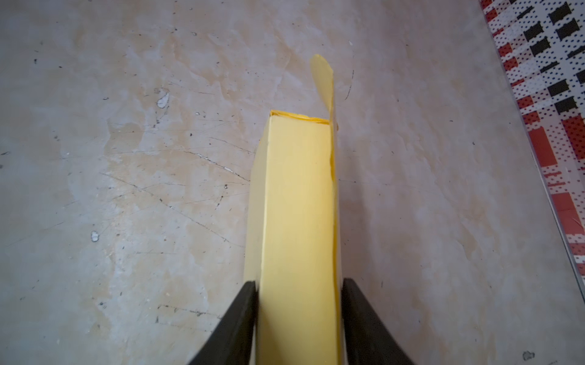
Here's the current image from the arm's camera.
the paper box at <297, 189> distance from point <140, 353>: 7.2 in
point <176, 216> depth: 7.3 in
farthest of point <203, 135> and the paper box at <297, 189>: point <203, 135>
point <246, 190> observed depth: 8.1 in
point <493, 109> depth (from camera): 13.5 in
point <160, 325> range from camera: 6.5 in
